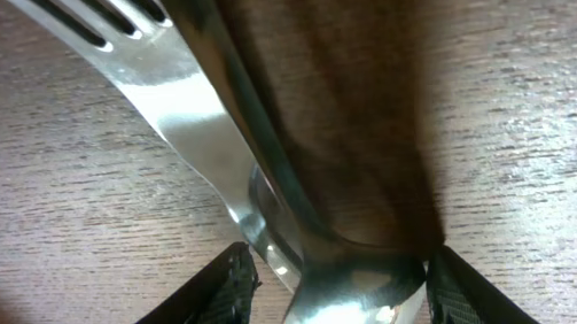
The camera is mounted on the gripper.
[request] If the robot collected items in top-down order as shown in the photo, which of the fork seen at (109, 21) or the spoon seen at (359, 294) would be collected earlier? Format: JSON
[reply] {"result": "the fork"}
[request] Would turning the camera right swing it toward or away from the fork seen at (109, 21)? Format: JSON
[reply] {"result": "away from"}
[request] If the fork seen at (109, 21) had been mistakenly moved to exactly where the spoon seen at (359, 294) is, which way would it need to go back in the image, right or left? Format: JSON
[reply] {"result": "left"}
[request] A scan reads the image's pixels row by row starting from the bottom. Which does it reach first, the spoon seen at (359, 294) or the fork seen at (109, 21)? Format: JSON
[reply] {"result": "the spoon"}
